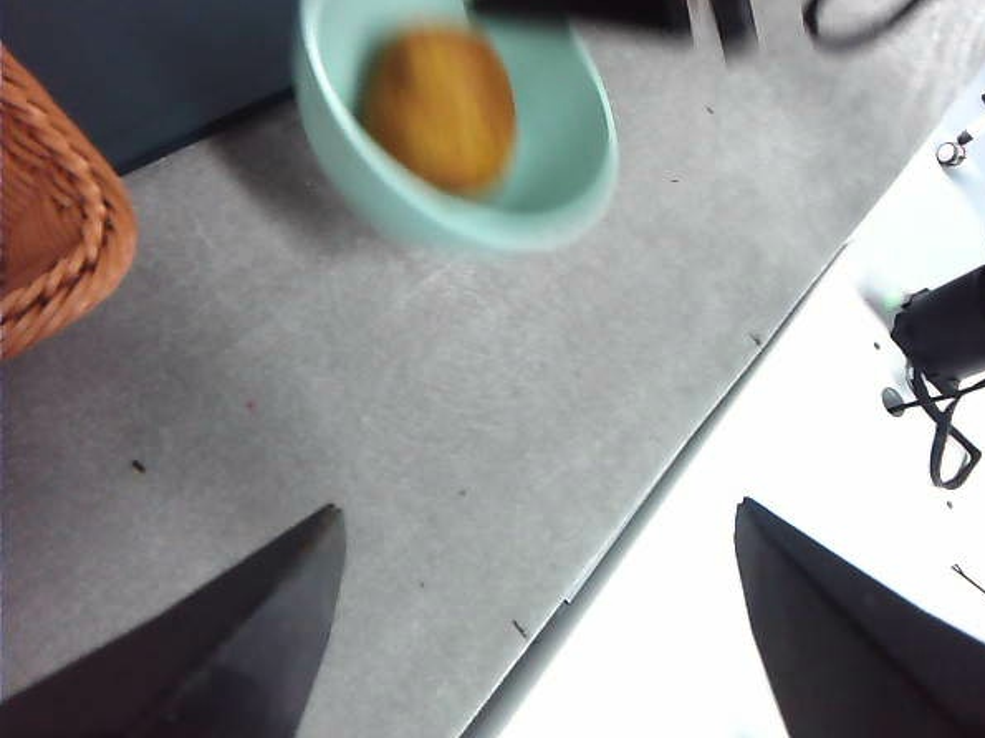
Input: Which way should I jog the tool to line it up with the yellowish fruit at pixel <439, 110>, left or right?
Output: left
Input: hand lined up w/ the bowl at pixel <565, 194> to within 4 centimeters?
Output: yes
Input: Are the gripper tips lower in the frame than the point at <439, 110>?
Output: yes
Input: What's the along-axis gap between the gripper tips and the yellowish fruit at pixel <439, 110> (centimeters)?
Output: ~20.4 centimeters
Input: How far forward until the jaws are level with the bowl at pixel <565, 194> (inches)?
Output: ~8.5 inches
